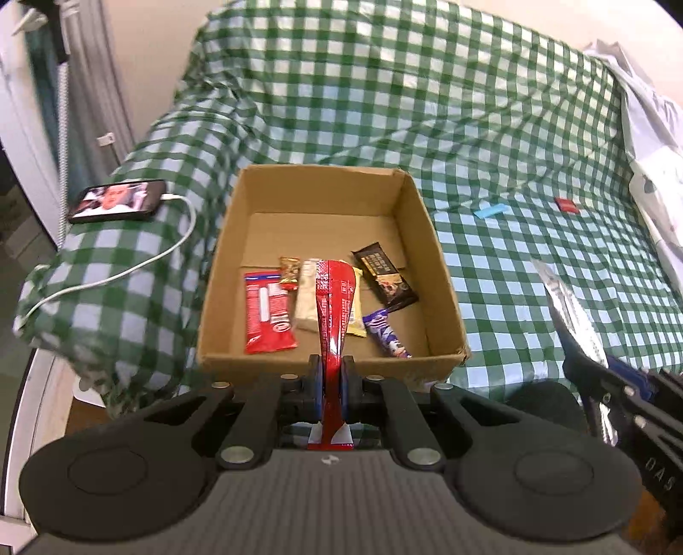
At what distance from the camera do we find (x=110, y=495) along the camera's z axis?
0.122ft

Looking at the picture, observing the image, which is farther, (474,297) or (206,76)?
(206,76)

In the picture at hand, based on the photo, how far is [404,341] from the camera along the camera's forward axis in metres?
0.41

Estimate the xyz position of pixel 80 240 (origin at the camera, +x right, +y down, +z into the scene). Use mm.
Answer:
(-327, -58, 313)

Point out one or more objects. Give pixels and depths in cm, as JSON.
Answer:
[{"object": "box", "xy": [328, 200], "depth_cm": 53.2}, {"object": "red sachet", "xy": [332, 316], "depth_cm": 14.4}]

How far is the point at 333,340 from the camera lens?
0.465ft

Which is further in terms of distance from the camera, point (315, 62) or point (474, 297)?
point (315, 62)

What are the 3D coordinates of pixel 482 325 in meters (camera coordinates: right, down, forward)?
(0.233, 0.062, 0.455)

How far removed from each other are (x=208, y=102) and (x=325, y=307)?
648 mm

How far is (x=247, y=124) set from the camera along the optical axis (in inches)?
24.60

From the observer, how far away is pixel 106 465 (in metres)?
0.04

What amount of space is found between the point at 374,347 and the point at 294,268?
16.0 cm

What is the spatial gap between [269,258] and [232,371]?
0.751 ft

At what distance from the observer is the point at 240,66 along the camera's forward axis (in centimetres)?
58.3

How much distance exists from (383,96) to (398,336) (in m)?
0.54

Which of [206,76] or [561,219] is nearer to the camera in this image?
[206,76]

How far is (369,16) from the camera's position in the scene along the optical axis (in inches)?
20.20

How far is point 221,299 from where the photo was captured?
36.3 centimetres
